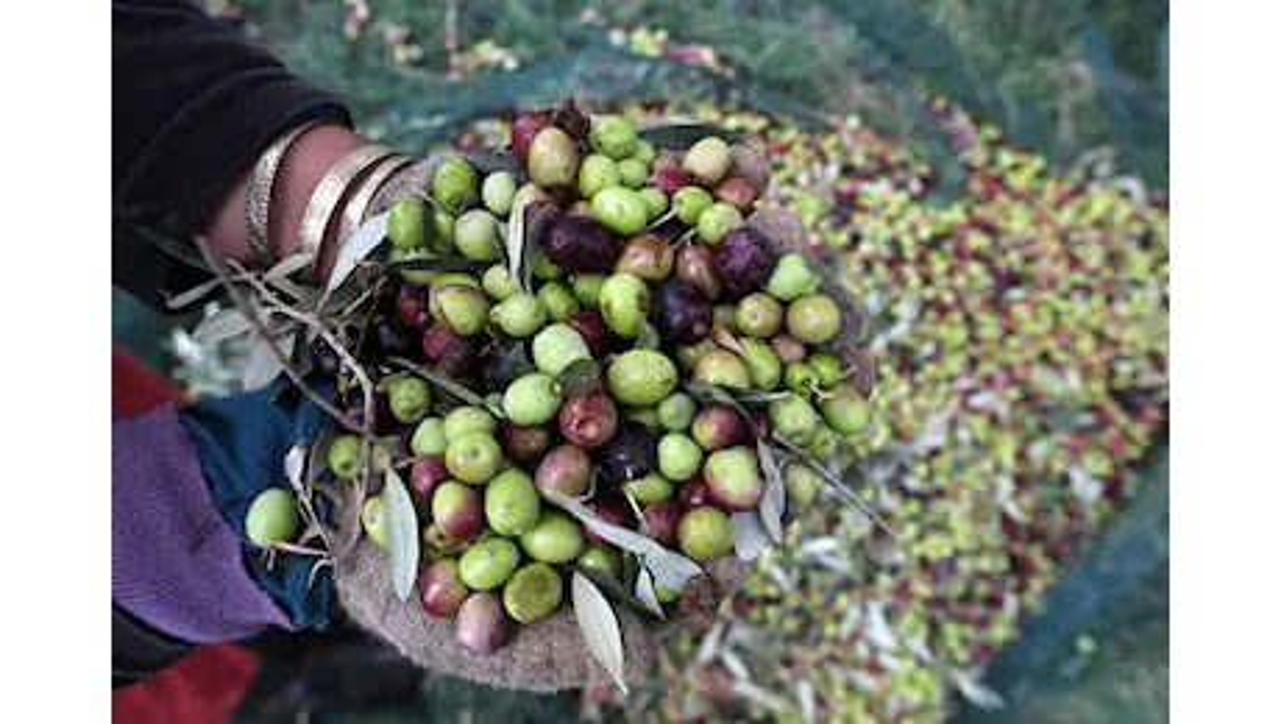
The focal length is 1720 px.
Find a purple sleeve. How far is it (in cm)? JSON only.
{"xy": [176, 538], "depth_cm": 59.2}
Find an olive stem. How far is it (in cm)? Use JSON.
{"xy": [268, 338], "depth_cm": 55.4}
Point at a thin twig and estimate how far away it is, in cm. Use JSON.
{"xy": [346, 360], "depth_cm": 54.8}
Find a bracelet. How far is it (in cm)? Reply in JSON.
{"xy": [265, 187], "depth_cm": 64.1}
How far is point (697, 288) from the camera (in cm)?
55.8
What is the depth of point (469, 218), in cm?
56.9
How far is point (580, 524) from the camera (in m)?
0.549
